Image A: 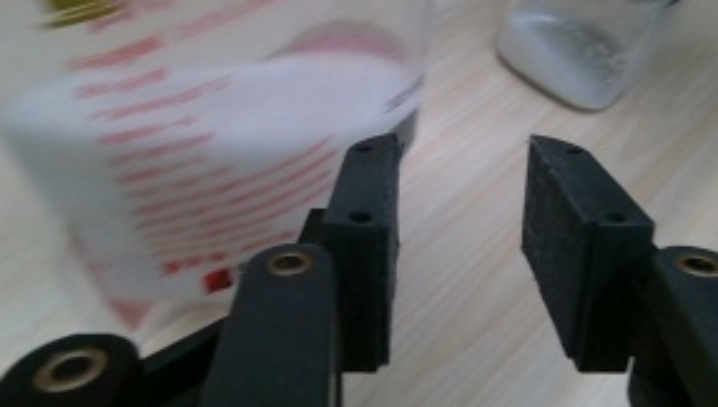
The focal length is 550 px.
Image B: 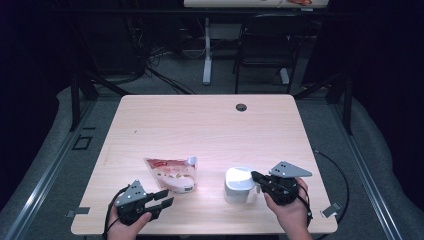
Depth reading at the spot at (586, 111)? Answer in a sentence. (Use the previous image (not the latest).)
The distance from the camera to the spot at (586, 111) is 26.5cm.

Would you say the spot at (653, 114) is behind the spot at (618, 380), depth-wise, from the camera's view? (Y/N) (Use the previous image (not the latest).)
Y

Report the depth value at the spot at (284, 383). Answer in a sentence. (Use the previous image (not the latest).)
The range from the camera to the spot at (284, 383) is 5.7cm.

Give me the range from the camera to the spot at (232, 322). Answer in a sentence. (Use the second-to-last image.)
The spot at (232, 322) sits 6.6cm from the camera.

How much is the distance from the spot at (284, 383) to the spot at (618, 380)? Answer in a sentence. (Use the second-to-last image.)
Taking depth into account, the spot at (284, 383) and the spot at (618, 380) are 16.5cm apart.

